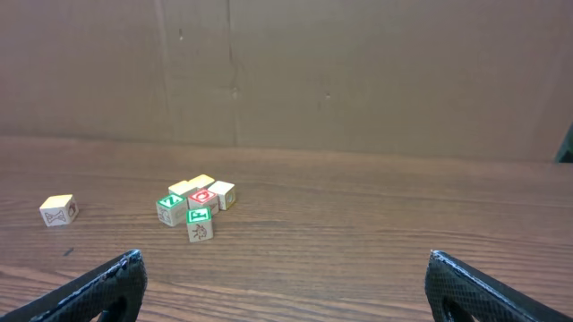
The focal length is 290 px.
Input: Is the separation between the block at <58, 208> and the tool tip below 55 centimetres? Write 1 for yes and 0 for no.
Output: 1
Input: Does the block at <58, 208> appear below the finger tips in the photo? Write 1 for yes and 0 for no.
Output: 0
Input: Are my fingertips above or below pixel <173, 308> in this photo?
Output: above
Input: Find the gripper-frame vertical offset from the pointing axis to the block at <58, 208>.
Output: down 15.0 centimetres
